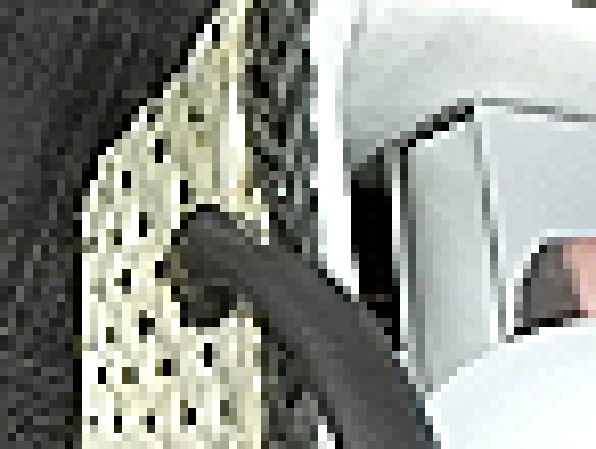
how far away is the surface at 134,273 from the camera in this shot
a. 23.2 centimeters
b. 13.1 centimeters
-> a. 23.2 centimeters
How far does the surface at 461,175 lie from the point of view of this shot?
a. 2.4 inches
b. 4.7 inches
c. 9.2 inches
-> c. 9.2 inches
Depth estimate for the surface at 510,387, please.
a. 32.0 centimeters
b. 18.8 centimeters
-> b. 18.8 centimeters
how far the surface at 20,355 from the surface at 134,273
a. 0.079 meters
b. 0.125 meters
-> a. 0.079 meters
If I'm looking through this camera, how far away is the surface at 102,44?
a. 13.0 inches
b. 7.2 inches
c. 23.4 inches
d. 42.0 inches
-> a. 13.0 inches
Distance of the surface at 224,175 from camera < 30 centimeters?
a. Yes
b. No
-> a. Yes
